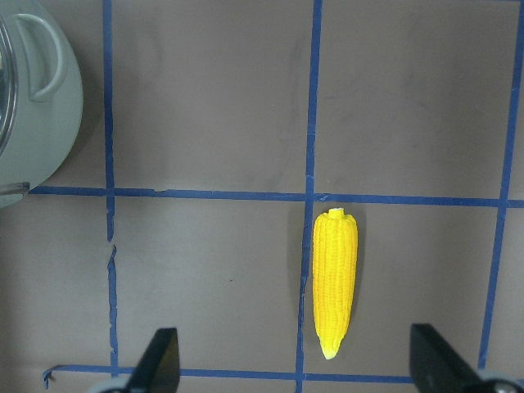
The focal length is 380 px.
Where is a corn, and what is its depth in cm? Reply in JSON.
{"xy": [334, 279], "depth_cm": 42.9}
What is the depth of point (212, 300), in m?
0.481
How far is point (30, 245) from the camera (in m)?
0.475
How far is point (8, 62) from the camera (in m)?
0.308
